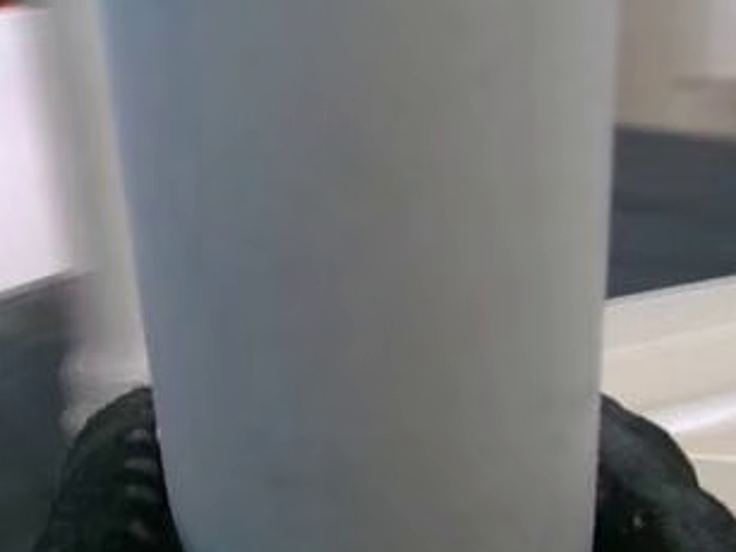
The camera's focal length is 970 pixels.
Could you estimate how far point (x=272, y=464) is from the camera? 2.3 inches.
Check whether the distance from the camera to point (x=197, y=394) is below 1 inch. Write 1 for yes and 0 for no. 0
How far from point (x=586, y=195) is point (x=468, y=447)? 0.7 inches.
